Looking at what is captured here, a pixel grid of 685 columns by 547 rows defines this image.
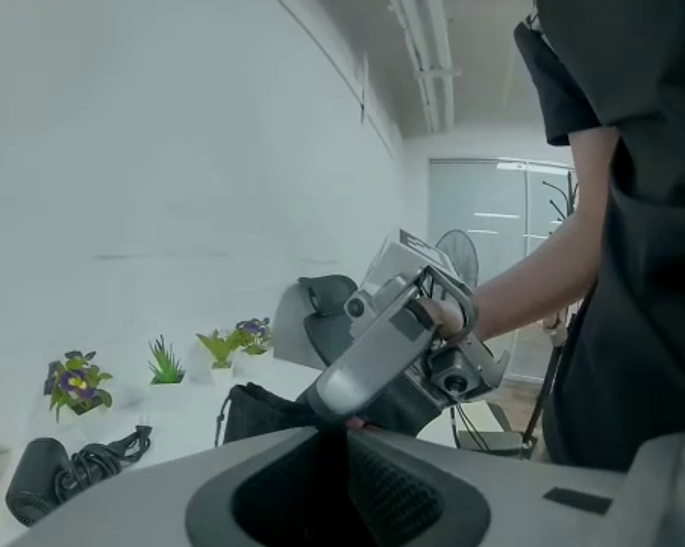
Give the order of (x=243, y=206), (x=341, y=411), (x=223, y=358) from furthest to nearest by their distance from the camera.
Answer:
(x=243, y=206) → (x=223, y=358) → (x=341, y=411)

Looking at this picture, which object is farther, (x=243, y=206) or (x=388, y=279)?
(x=243, y=206)

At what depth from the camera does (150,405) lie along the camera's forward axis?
0.34m

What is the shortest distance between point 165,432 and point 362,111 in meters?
1.93

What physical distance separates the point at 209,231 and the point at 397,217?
2.08m

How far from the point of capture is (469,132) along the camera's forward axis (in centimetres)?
237.3

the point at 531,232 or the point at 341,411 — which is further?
the point at 531,232

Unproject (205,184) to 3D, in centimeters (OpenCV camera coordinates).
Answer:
(-34.1, -23.8, 52.4)

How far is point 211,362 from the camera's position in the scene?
1.605 feet

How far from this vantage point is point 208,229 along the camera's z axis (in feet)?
1.76

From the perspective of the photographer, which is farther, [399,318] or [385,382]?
[399,318]

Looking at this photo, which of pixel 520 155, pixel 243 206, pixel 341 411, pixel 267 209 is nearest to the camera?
pixel 341 411

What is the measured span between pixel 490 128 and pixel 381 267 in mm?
3170

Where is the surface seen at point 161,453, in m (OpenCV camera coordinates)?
(-0.287, 0.271, 0.227)

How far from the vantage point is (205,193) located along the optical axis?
525mm

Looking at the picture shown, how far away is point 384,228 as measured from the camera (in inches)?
75.55

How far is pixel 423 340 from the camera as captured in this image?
126mm

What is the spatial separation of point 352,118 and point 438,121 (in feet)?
5.37

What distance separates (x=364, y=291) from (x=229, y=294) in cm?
50.6

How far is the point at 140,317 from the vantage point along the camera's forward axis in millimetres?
371

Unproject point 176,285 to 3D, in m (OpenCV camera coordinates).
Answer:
(-0.377, 0.015, 0.453)

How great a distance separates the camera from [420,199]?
2.60 meters

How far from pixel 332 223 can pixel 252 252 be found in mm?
545
